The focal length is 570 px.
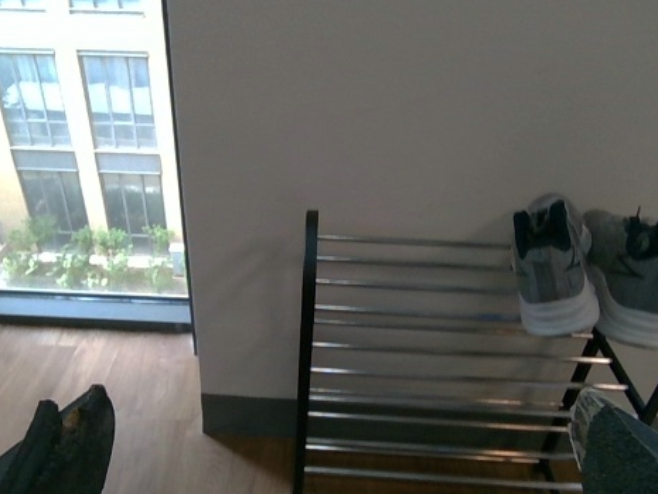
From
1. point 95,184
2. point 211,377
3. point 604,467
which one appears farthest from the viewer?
point 95,184

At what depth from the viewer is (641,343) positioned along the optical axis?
678 mm

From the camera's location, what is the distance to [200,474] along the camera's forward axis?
991 mm

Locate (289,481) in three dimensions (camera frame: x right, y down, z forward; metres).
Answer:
(-0.071, 0.423, 0.986)

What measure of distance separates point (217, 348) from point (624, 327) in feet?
1.92

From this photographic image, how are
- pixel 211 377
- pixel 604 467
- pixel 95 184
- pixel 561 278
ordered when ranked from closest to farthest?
pixel 604 467, pixel 561 278, pixel 211 377, pixel 95 184

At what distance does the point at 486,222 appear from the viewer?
2.591 ft

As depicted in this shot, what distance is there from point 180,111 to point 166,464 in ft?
2.15

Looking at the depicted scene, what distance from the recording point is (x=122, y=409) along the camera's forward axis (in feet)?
3.70

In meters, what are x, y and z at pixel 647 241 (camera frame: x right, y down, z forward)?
(0.350, -0.005, 0.647)

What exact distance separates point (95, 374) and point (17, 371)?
0.19 metres

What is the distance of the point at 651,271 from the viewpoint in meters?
0.64

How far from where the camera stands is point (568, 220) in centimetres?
68.0

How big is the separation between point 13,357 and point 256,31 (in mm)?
1042

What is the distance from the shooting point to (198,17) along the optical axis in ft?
2.18

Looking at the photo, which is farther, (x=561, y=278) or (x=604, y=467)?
(x=561, y=278)

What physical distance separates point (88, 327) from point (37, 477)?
143.6 centimetres

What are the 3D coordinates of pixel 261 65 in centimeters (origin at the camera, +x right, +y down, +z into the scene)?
(-8.3, -21.7, 69.2)

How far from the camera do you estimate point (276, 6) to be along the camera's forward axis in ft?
2.16

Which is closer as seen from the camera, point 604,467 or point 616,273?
point 604,467

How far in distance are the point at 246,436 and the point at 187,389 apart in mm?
200

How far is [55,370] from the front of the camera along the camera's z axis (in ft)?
4.07

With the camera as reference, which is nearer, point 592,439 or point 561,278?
point 592,439
